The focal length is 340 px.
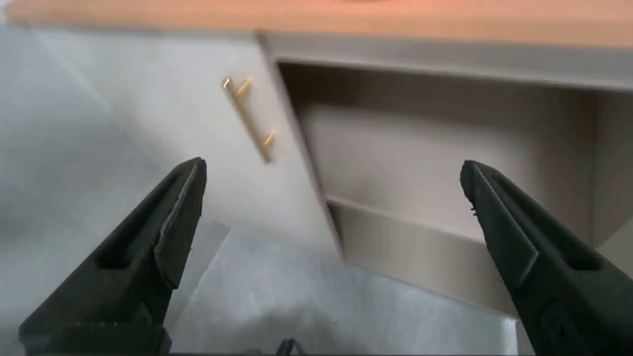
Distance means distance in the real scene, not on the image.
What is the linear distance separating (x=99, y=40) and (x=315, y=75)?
0.43 meters

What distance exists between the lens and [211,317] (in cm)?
94.0

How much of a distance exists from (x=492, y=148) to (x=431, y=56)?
36.5 cm

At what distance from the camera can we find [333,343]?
2.733ft

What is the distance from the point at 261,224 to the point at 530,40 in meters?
0.71

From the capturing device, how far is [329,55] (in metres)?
0.30

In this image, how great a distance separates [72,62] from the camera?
53.6 centimetres

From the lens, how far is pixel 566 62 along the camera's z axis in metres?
0.23

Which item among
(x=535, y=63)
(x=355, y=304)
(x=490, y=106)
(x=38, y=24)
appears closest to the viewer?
(x=535, y=63)

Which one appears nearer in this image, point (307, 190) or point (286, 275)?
point (307, 190)

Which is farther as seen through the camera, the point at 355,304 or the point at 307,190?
the point at 355,304

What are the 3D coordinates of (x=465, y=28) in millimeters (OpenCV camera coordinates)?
(98, -98, 218)

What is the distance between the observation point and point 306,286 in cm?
92.0

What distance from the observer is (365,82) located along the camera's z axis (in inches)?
28.33

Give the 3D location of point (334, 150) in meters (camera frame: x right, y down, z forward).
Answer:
(0.035, -0.052, 0.637)

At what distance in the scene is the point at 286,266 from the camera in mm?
962

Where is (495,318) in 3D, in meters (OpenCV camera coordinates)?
(0.408, 0.321, 0.763)

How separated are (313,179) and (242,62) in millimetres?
231

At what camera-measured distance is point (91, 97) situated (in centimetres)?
61.1

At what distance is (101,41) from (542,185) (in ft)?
2.16

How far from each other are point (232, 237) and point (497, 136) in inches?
31.33

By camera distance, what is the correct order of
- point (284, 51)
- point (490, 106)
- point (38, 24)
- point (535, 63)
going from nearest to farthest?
point (535, 63) → point (284, 51) → point (38, 24) → point (490, 106)

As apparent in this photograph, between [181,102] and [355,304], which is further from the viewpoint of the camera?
[355,304]
